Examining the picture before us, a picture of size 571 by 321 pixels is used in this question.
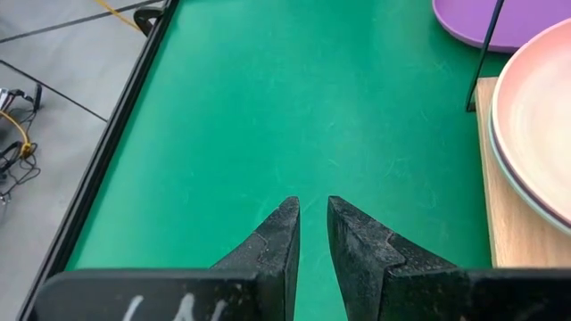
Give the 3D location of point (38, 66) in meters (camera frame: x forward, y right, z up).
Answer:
(2.665, -2.323, 0.906)

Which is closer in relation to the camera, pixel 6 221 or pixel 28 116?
pixel 6 221

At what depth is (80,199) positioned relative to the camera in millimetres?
416

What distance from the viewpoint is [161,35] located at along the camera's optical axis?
1.927 ft

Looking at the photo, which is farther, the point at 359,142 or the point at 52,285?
the point at 359,142

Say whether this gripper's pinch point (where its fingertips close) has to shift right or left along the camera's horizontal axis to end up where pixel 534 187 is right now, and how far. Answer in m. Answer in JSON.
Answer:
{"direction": "right", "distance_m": 0.146}

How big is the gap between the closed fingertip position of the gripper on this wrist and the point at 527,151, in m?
0.19

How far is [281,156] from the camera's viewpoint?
14.17 inches

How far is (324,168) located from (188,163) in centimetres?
19.2

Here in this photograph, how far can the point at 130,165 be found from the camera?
0.44 m

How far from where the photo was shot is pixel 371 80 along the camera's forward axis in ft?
1.23

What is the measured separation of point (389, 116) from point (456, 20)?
0.524ft

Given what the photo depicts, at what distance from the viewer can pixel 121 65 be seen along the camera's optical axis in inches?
88.08

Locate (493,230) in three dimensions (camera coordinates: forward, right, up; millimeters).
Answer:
(215, 154, -50)

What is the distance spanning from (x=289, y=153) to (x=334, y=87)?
4.42 inches

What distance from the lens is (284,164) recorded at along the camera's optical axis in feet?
1.16

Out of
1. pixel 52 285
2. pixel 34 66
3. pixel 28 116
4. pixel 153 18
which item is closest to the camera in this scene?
pixel 52 285

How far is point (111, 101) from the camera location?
205.2 centimetres

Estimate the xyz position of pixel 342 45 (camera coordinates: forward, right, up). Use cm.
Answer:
(42.2, 7.9, 17.2)

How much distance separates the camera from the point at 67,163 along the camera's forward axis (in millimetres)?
1891

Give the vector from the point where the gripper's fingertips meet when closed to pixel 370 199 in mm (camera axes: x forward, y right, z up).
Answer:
(190, 76, -18)

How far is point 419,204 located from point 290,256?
0.25 metres

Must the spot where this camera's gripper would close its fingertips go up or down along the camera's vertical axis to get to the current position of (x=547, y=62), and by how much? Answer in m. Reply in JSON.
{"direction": "up", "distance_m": 0.100}

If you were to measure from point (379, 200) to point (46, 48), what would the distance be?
3.70 m

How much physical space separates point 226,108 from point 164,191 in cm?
14.8

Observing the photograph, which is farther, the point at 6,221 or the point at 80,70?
the point at 80,70

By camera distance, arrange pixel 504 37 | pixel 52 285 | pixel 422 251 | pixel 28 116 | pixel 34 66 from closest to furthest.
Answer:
1. pixel 52 285
2. pixel 422 251
3. pixel 504 37
4. pixel 28 116
5. pixel 34 66
